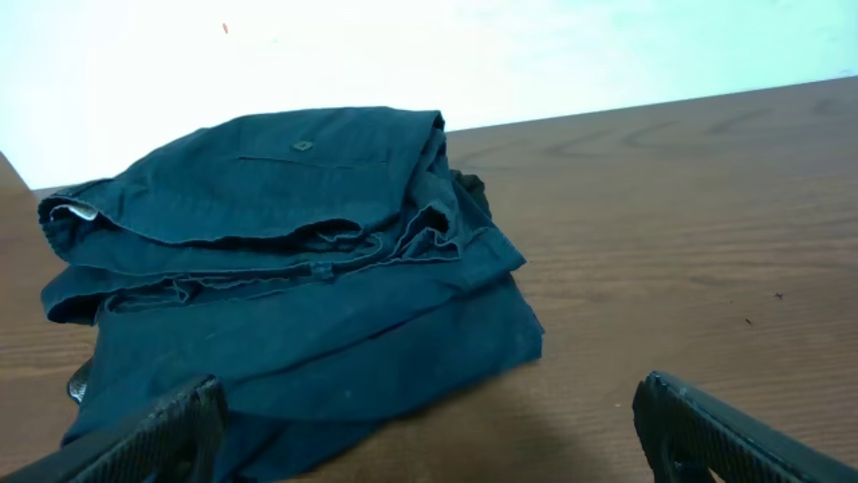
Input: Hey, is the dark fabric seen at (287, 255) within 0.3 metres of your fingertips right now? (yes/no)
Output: yes
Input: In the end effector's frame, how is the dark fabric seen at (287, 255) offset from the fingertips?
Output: 0.081 metres left, 0.043 metres down, 0.146 metres forward
